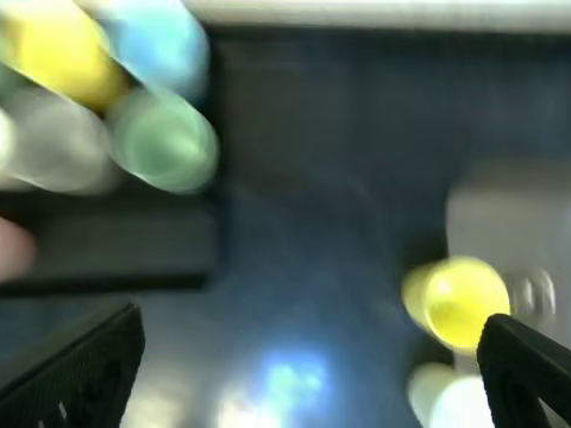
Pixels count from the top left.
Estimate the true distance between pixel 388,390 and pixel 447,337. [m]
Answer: Approximately 0.100 m.
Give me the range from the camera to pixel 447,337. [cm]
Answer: Maybe 32.1 cm.
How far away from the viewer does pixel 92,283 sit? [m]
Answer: Approximately 0.363 m.
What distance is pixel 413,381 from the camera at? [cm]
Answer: Its depth is about 38.2 cm.
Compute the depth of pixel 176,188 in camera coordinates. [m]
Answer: Estimated at 0.355 m.
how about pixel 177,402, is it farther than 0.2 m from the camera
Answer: Yes
